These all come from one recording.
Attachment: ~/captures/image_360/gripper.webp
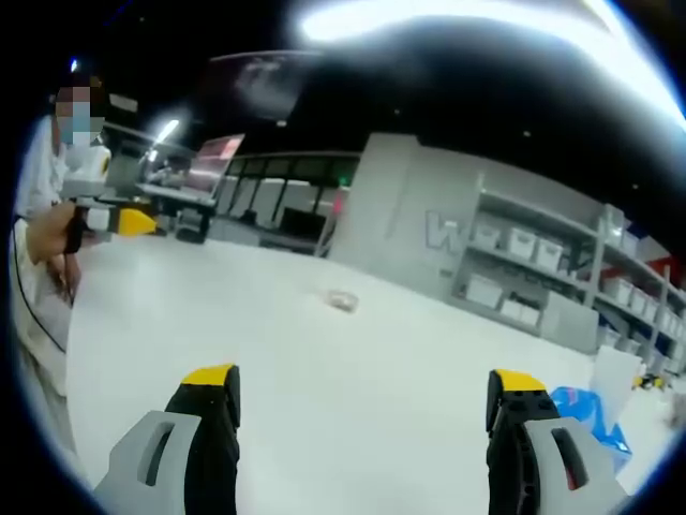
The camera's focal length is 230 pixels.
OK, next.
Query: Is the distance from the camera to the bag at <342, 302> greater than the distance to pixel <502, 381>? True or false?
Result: true
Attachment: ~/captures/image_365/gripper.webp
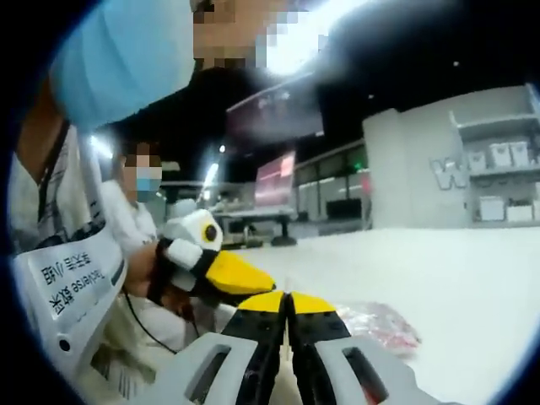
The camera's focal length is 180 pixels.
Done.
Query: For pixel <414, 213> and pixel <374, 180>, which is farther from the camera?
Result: pixel <374, 180>
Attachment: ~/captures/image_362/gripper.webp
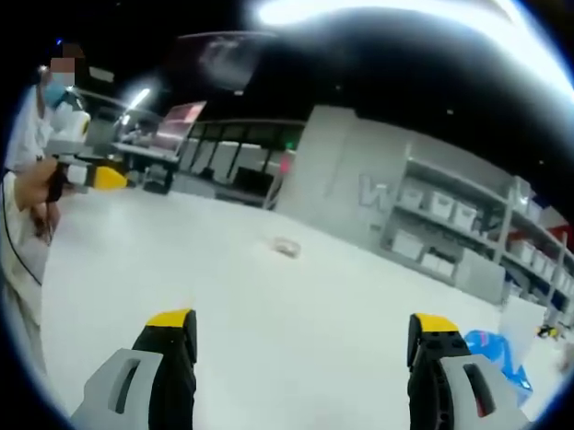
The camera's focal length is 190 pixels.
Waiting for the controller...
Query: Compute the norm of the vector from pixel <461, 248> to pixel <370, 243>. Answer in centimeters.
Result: 147.9
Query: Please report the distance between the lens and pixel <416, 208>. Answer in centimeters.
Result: 183.9
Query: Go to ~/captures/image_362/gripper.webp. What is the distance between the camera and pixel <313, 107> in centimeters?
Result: 318.9
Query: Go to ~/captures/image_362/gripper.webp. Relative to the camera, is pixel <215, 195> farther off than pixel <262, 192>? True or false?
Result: false
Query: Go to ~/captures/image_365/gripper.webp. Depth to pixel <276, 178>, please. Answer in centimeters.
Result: 83.5
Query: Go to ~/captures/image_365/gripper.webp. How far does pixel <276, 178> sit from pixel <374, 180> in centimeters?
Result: 254.3
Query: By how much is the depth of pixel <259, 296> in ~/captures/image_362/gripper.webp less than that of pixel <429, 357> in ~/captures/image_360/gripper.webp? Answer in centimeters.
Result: 10.4
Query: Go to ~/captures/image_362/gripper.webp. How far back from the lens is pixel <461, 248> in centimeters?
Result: 199.0
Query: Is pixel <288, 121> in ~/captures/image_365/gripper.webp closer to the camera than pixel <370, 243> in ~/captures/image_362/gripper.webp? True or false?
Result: true
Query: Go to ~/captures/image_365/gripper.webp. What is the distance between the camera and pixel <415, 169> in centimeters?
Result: 220.1
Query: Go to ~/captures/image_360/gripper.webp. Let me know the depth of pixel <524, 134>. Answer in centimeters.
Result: 179.8
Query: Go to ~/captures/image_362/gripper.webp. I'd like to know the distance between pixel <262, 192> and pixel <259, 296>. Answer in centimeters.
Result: 313.7
